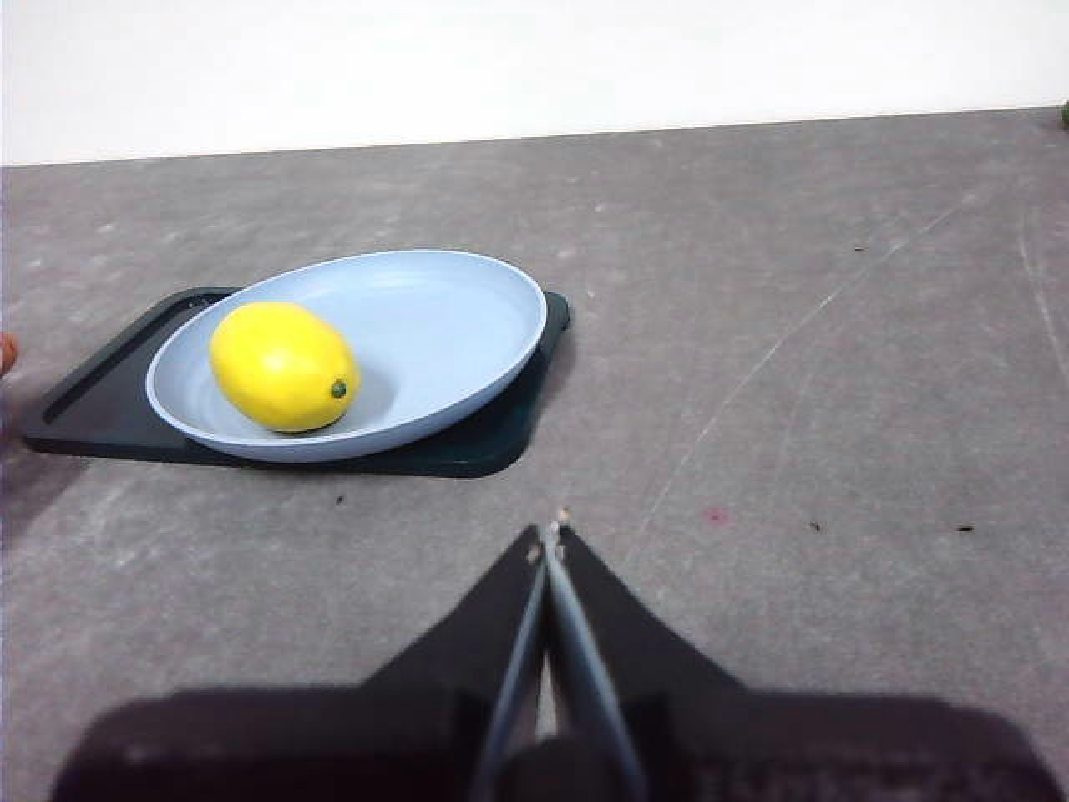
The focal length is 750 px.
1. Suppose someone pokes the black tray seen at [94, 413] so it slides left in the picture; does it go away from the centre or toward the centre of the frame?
away from the centre
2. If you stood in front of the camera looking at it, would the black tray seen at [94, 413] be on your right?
yes
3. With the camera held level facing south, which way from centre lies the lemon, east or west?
east
